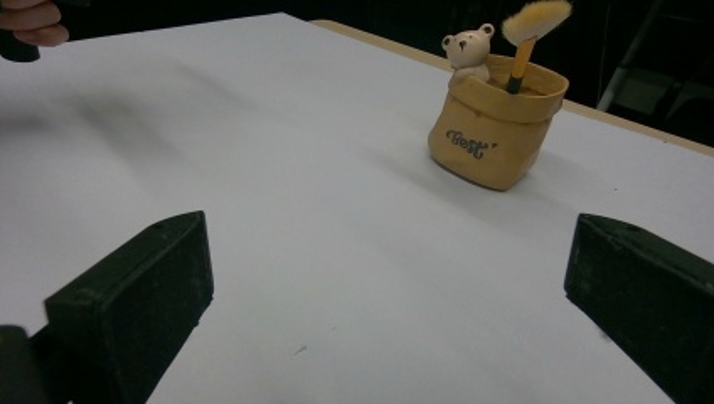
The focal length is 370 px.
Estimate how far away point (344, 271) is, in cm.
20.8
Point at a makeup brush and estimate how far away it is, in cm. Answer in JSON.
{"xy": [534, 21], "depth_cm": 16.7}
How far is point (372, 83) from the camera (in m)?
0.43
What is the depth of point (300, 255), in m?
0.22
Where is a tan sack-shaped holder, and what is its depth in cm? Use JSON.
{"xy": [487, 135], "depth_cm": 25.2}
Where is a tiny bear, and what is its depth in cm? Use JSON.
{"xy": [467, 46], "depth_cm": 23.7}
